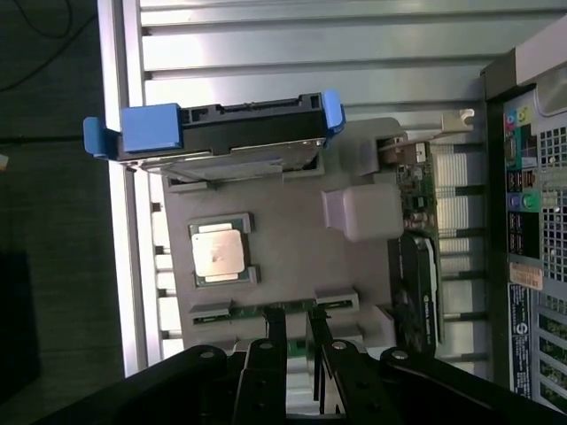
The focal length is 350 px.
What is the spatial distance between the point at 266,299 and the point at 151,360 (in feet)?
0.411

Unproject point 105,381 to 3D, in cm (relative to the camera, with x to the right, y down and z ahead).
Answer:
(-60.9, 56.8, 118.9)

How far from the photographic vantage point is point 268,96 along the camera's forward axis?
1.043 feet

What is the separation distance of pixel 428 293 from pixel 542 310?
0.134m

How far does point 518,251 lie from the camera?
29.4 cm

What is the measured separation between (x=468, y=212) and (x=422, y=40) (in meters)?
0.164

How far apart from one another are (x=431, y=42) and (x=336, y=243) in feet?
0.672

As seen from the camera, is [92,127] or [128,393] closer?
[128,393]

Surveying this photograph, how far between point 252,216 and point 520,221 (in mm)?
228

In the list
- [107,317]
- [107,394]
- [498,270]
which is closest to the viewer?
[107,394]

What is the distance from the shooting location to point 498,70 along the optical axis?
0.284 m

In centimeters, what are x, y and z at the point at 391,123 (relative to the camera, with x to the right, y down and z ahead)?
(9.8, -8.4, 31.4)

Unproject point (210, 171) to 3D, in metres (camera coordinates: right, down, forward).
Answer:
(-0.046, -0.029, 0.224)

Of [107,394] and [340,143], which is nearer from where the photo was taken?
[107,394]

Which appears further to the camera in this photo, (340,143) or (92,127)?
(340,143)

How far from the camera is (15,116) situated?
3.816ft

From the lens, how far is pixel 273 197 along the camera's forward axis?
31.3cm

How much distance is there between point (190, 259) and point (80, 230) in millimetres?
1048

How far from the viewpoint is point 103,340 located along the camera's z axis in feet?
3.885

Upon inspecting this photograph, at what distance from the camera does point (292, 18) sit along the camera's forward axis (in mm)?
316

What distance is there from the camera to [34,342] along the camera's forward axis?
3.898 ft

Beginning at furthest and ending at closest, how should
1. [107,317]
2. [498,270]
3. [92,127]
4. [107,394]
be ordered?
[107,317]
[498,270]
[92,127]
[107,394]

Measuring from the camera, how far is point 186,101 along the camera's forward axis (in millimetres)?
317
